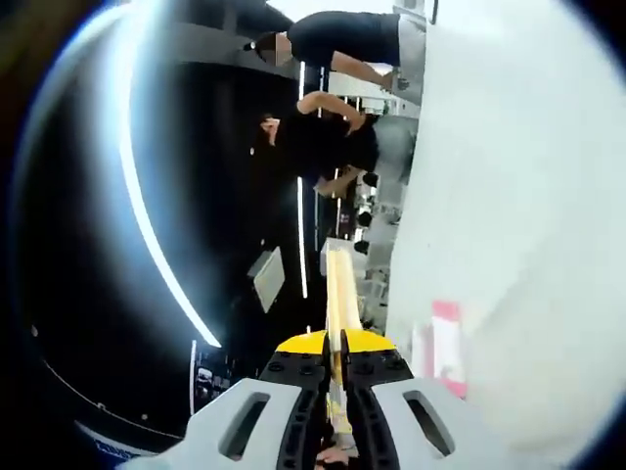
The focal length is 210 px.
The scene depth at the spot at pixel <478, 138> is 24.1 cm.
The real-world distance between the spot at pixel <235, 223> and the spot at pixel <430, 215> is approximately 282.2 cm.
Measured point to point, the spot at pixel <208, 228> and the spot at pixel <478, 138> are 274.4 cm apart.
The spot at pixel <247, 281> sits deeper in the scene than the spot at pixel <493, 287>, by 304.3 cm.
Along the camera's viewing axis, the spot at pixel <208, 228> is 230.3 cm out.
Of the pair the spot at pixel <235, 223> and the spot at pixel <473, 337>, the one farther out is the spot at pixel <235, 223>.
The camera sees the spot at pixel <430, 215> at a depth of 50.6 cm.
